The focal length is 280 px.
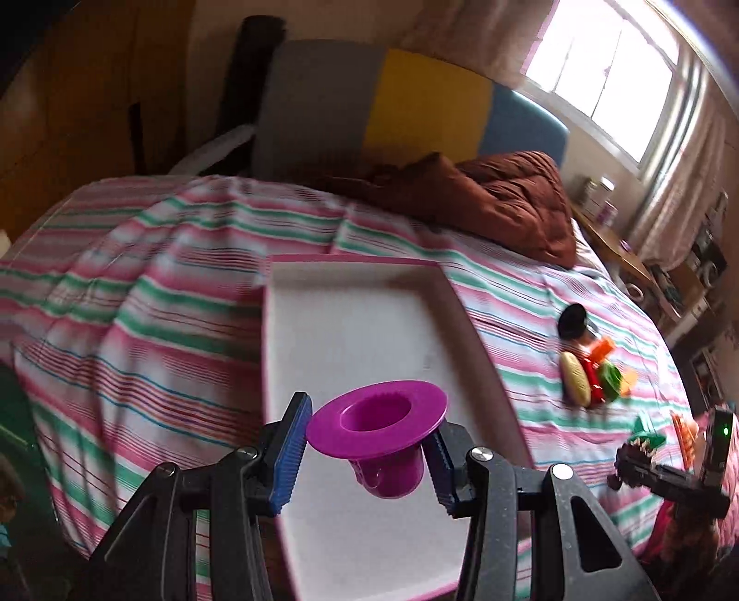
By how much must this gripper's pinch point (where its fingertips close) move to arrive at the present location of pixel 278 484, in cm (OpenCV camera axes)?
(-2.3, 0.9, -6.5)

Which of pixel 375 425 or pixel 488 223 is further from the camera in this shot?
pixel 488 223

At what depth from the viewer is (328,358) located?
23.9 centimetres

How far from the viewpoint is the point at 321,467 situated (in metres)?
0.18

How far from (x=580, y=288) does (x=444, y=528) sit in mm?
540

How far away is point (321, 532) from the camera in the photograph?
0.15 meters

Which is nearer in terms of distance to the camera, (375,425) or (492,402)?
(375,425)

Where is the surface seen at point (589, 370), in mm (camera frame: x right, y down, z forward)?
(306, 64, 293)

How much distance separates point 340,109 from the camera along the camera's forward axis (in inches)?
28.65

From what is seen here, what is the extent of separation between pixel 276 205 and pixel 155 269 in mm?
202

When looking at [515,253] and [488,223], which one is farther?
[515,253]

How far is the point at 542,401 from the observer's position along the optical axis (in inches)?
10.01

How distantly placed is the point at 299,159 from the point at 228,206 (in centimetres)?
62.0

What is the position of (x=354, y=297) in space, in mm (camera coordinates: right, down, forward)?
(-10, -26, 290)

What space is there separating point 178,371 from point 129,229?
0.26m

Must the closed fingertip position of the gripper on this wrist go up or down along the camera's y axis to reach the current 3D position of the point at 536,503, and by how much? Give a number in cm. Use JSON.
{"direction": "down", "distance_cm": 1.6}

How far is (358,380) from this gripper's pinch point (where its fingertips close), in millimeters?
101

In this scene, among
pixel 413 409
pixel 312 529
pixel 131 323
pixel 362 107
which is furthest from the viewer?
pixel 362 107

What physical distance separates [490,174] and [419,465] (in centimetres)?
69.3

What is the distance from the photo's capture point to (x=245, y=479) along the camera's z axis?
0.06 m

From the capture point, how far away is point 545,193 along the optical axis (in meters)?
0.51

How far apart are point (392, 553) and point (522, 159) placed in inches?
32.69

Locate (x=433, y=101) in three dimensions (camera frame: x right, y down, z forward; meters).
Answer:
(0.226, -0.720, 0.696)

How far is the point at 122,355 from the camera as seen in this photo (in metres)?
0.19

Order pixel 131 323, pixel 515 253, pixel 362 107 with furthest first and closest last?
pixel 362 107
pixel 515 253
pixel 131 323

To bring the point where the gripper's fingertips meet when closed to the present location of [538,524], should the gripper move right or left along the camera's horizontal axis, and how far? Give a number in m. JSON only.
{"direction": "right", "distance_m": 0.047}

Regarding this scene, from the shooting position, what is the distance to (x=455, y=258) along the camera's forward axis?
14.90 inches
